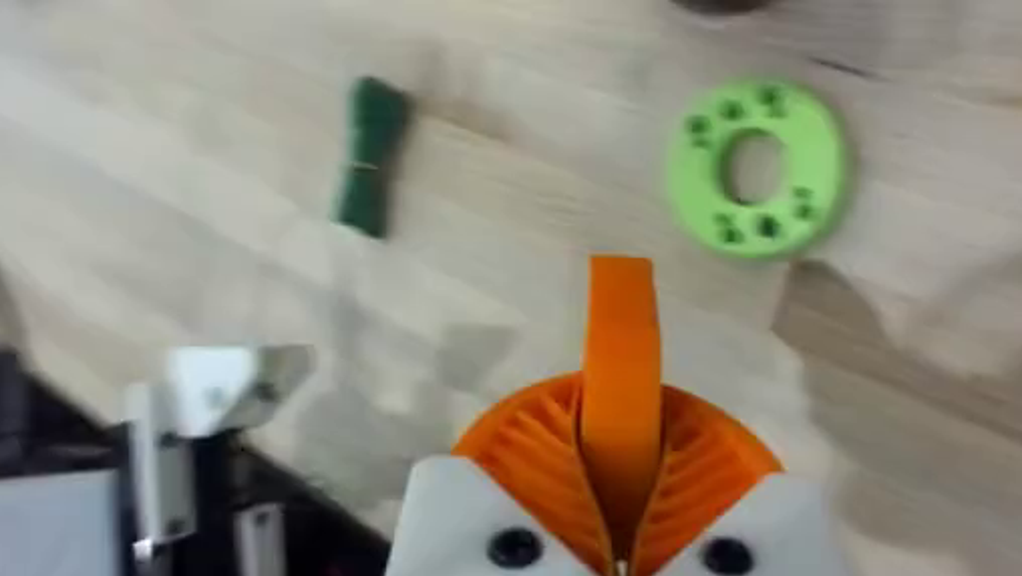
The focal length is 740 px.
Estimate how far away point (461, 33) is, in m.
0.452
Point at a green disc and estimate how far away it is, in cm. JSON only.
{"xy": [771, 228], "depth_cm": 36.6}
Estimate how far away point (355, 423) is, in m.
0.521
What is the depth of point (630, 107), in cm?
40.7
